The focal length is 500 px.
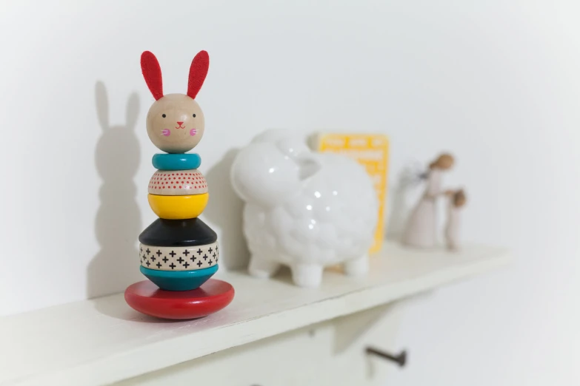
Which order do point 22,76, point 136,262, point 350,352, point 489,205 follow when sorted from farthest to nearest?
point 489,205 > point 350,352 > point 136,262 > point 22,76

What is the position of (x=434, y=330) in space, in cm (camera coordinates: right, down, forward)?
(26, 25, 90)

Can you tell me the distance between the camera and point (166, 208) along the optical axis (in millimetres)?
415

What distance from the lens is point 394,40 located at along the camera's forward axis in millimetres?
724

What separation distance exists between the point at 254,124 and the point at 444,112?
0.38m

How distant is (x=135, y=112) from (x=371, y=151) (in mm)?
319

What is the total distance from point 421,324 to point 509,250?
0.23 m

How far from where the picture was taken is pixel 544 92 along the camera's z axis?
93 centimetres

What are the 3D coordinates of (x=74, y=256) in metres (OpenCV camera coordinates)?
(-0.20, 0.06, 0.47)

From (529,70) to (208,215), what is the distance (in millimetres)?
687

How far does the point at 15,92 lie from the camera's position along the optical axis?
427 millimetres

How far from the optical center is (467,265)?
25.6 inches

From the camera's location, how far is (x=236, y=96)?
560mm

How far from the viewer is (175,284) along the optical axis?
0.41 meters

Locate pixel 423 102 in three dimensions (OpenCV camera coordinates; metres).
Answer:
(0.21, -0.14, 0.78)

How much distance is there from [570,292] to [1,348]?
101cm

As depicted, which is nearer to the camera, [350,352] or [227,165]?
[227,165]

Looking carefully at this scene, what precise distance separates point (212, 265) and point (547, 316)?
2.76 ft

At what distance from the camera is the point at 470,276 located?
662 mm

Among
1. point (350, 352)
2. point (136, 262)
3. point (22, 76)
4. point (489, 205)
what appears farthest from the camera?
point (489, 205)

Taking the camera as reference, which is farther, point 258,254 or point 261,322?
point 258,254

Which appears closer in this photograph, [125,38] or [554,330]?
[125,38]

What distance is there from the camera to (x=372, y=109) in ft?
2.35
